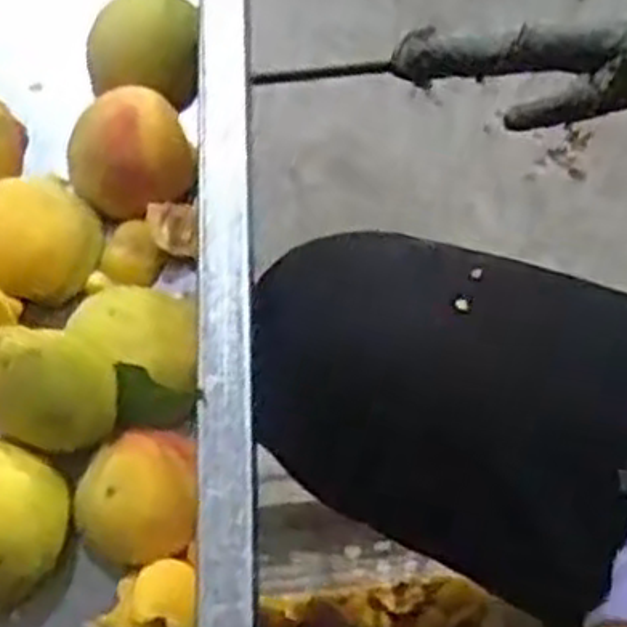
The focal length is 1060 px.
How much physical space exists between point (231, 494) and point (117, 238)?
0.479ft

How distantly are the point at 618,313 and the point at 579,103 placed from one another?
0.287m

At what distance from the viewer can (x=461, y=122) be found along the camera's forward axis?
996 millimetres

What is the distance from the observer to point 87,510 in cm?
43.3

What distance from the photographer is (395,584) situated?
0.504 meters

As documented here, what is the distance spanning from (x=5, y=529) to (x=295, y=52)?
816 mm

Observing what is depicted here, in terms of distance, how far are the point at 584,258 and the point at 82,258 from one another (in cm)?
58.1

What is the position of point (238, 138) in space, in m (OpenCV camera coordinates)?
(-0.031, -0.073, 0.447)

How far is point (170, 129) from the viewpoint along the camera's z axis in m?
0.500

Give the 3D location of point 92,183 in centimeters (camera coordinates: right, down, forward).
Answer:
(-10.1, -5.9, 49.2)

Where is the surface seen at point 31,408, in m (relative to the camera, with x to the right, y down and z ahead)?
(-0.112, 0.038, 0.427)

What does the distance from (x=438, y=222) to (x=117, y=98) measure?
0.536 m

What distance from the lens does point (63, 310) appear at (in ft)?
1.627

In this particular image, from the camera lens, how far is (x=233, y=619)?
0.397m

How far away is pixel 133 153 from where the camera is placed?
48.9 cm

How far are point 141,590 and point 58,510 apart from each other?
47 mm

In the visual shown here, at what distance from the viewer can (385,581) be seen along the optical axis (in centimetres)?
50.6

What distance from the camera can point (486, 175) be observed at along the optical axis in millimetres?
1007
